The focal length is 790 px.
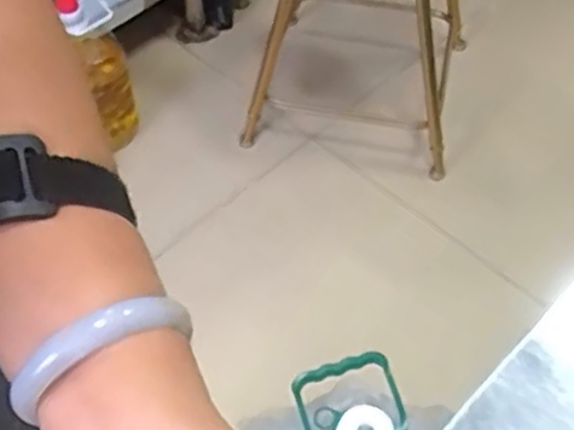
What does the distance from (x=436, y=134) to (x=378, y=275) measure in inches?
12.46

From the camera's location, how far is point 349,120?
68.86 inches

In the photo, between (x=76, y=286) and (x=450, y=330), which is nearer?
(x=76, y=286)

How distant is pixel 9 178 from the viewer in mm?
282

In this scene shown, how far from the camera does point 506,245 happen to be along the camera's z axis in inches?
59.32

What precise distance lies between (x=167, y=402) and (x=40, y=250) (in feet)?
0.239

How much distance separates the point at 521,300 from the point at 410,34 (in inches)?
25.82

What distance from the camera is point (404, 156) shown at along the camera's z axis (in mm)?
1660

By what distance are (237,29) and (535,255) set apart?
0.924m

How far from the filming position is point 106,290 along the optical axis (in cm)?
28.1

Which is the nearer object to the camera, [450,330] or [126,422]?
[126,422]

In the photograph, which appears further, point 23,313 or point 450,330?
point 450,330

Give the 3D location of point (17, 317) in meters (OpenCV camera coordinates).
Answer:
(-0.095, 0.036, 0.282)

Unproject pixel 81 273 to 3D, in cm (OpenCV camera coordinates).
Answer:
(-7.3, 2.0, 28.1)

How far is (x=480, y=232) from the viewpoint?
1.542m

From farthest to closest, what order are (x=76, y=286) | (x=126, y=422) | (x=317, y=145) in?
(x=317, y=145) → (x=76, y=286) → (x=126, y=422)

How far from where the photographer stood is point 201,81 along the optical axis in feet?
6.285

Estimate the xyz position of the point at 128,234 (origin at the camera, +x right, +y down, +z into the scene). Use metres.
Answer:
(-0.059, 0.007, 0.295)

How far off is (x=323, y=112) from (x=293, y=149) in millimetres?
106

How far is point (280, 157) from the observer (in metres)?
1.818

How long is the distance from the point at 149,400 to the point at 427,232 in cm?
136.7

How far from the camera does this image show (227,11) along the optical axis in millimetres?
1966

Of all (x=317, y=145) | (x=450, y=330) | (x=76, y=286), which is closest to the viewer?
(x=76, y=286)
